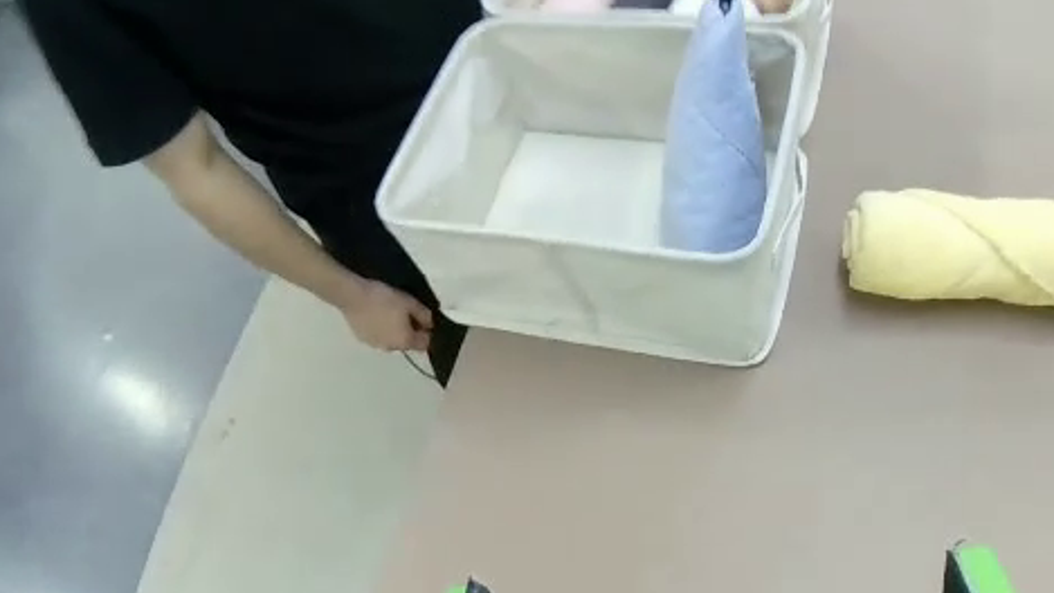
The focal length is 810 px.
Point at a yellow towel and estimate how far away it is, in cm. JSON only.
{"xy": [915, 245], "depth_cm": 56.4}
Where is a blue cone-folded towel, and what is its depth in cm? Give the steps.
Position in the image: (715, 165)
Opposite edges: (668, 122), (760, 122)
Apparent size = 760 - 668 = 92 px
True size ≈ 6.6 cm
Distance from the camera = focal length · true size / apparent size = 810 · 6.6 / 92 = 58.1 cm
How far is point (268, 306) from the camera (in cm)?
186.8
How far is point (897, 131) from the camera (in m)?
0.695
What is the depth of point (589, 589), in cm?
55.5
